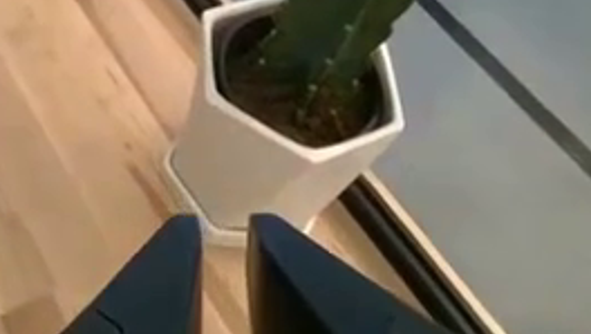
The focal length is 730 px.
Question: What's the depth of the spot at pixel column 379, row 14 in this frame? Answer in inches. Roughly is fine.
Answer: Approximately 16 inches.

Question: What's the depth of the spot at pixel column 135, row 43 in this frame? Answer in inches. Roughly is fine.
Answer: Approximately 25 inches.

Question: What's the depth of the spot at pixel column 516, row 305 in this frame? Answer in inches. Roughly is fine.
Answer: Approximately 71 inches.

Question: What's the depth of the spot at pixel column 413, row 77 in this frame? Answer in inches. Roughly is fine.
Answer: Approximately 84 inches.

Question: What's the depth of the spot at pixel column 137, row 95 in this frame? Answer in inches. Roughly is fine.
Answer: Approximately 24 inches.

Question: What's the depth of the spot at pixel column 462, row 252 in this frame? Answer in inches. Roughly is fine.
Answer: Approximately 72 inches.

